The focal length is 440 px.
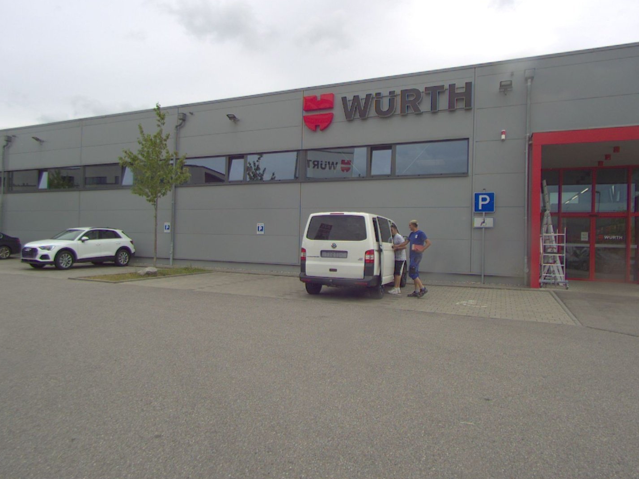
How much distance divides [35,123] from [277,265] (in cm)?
1578

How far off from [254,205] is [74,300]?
9332 mm

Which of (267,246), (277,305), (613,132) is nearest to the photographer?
(277,305)

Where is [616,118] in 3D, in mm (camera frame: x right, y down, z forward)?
(8212, -3235, 12763)

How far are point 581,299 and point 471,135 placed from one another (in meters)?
6.08

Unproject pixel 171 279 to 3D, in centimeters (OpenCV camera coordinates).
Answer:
(-428, 111, 1242)

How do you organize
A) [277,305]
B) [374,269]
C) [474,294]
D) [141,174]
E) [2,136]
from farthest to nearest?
1. [2,136]
2. [141,174]
3. [474,294]
4. [374,269]
5. [277,305]

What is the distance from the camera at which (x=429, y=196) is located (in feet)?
48.7

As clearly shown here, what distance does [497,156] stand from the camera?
14.1 metres

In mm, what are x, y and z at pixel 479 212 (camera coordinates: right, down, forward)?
(5005, -816, 14211)

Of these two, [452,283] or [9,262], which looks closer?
[452,283]

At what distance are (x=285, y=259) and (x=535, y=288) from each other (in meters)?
8.36

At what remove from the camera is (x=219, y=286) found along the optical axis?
1124 centimetres

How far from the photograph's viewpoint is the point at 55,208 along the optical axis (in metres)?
21.4

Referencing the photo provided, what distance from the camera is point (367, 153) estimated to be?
51.7 feet

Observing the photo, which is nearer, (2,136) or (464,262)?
(464,262)

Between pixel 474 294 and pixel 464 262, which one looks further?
pixel 464 262

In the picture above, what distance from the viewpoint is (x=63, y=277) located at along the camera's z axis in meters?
12.1

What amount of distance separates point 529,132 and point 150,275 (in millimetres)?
11997

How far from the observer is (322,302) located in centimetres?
931

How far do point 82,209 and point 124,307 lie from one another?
15.4 meters

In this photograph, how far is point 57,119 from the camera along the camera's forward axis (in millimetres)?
21419

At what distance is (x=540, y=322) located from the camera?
25.4 ft
